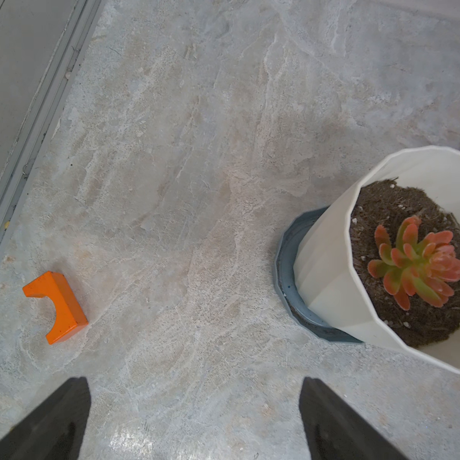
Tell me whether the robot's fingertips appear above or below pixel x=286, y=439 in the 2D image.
above
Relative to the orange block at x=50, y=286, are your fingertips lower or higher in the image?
lower
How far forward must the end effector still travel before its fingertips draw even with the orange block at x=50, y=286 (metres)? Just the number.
0.145
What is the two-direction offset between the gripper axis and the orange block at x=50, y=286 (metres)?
left: 0.142 / down: 0.063
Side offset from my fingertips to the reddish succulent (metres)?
right: 0.162
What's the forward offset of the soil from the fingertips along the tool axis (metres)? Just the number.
0.143
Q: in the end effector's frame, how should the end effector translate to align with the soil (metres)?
right: 0.162 / up: 0.017
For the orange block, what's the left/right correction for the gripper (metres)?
left: 0.142
